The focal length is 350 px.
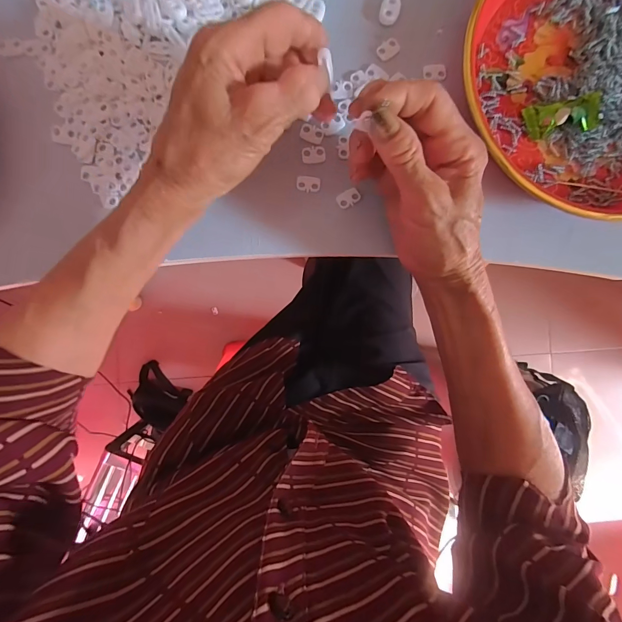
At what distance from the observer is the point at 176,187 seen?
18.5cm

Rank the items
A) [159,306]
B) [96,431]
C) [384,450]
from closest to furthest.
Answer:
[384,450] < [96,431] < [159,306]

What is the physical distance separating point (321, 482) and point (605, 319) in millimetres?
1336

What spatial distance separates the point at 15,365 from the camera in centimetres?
21.0

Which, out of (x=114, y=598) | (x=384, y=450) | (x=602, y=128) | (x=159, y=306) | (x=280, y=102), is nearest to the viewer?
(x=280, y=102)

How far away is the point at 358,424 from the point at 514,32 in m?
0.382

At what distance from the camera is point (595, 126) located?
0.262m

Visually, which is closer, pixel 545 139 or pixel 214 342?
pixel 545 139

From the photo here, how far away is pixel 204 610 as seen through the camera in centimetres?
18.9

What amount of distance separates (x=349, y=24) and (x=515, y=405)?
0.315 m

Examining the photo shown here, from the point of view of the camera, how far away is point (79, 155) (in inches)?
10.08

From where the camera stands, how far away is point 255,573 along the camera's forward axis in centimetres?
20.4

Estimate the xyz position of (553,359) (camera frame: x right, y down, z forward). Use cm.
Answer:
(70.6, 14.0, 102.0)

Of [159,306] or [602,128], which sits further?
[159,306]

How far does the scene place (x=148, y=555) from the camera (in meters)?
0.223

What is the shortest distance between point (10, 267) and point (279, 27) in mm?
277

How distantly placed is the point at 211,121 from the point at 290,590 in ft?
0.842

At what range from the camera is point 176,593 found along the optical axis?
20.0cm

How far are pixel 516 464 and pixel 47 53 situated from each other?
0.449 metres

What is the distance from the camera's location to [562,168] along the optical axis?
26.8 centimetres

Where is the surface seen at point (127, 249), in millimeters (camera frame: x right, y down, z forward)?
(-104, -35, 201)

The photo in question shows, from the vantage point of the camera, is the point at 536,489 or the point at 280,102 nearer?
the point at 280,102

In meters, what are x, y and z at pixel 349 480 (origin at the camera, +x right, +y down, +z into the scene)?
(0.035, 0.154, 0.324)
